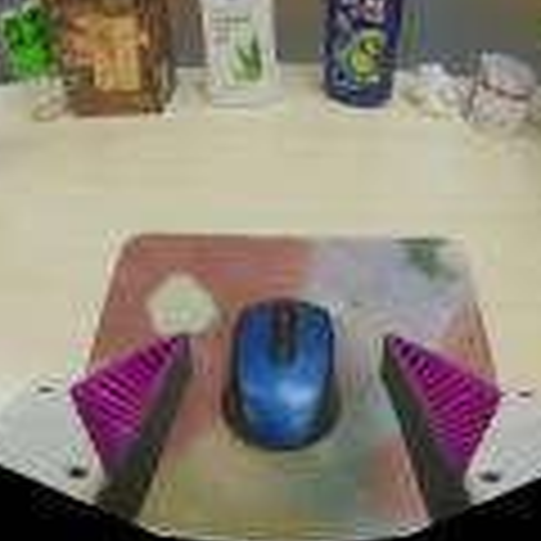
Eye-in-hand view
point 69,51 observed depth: 32.5 centimeters.
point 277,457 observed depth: 20.1 centimeters.
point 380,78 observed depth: 35.2 centimeters.
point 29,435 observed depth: 8.1 centimeters.
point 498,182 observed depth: 31.4 centimeters.
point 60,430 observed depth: 8.7 centimeters.
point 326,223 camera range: 29.5 centimeters.
